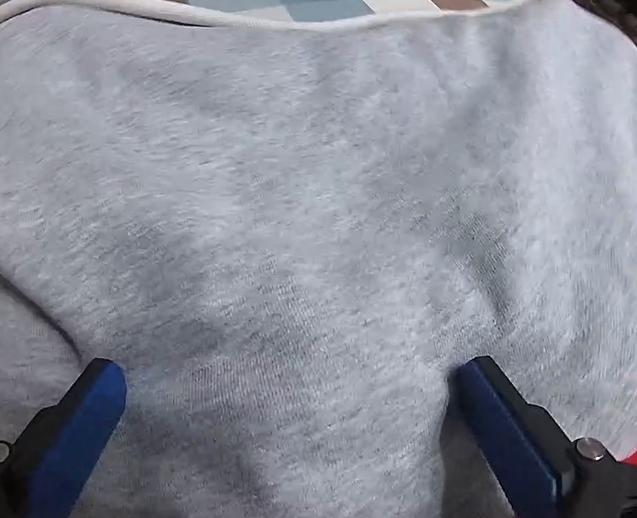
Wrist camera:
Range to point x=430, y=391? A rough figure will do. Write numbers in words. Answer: four inches
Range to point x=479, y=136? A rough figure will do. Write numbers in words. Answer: six inches
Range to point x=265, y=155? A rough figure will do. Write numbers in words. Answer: six inches
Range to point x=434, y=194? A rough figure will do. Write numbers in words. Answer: six inches
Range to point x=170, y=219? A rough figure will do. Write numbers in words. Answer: five inches
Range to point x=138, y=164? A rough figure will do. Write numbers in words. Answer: five inches
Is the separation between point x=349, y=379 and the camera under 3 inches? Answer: no
